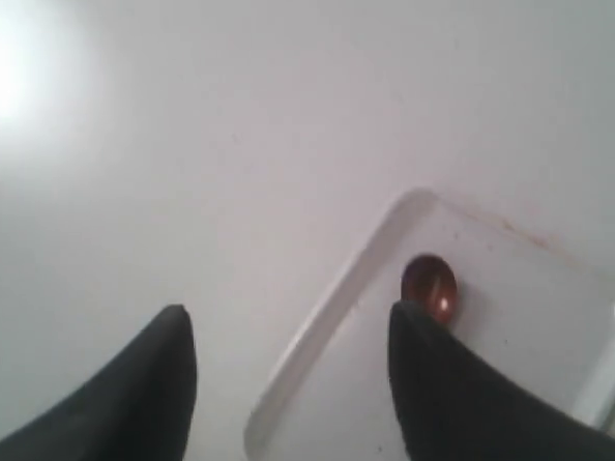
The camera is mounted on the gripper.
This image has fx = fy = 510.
The lateral move that lines the hand up with the white tray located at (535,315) is 18.9cm to the right.
Only counting the approach direction, the spoon located at (430,285) is forward of the fingertip plane by 24.4cm.
The remaining forward travel before the fingers are even with the white tray is 22.9cm.
